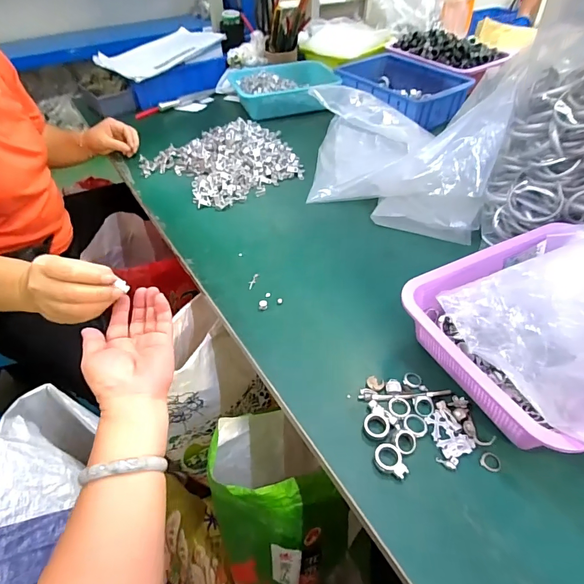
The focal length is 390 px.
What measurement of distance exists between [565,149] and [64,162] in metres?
0.953

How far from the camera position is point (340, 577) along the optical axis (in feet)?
2.448

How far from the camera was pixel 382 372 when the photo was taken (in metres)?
0.459

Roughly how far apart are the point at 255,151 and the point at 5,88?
0.492 m

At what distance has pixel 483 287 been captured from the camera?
17.35 inches

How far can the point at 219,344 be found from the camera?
60.6cm

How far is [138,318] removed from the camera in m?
0.428

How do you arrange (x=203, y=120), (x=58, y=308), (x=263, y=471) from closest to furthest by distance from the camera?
(x=58, y=308) < (x=263, y=471) < (x=203, y=120)

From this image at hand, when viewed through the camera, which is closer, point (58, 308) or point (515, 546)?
point (515, 546)

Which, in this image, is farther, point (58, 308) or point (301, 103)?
point (301, 103)

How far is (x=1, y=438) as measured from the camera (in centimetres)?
58.4

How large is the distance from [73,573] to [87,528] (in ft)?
0.088

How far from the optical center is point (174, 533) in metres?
0.690

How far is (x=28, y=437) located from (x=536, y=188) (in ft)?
2.836

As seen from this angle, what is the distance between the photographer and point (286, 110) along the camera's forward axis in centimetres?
94.1

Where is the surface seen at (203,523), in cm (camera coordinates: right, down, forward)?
(-17.4, 45.7, 76.1)

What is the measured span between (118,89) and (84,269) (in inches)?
31.91

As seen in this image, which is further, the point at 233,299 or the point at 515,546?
the point at 233,299

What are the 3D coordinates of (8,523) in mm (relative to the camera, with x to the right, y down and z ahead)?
(-393, 321, 536)

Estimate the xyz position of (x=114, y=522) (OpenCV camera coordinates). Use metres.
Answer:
(-0.132, 0.171, 0.287)

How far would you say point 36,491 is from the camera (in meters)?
0.576

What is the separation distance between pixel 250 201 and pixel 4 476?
0.574 metres

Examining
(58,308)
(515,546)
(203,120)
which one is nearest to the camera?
(515,546)
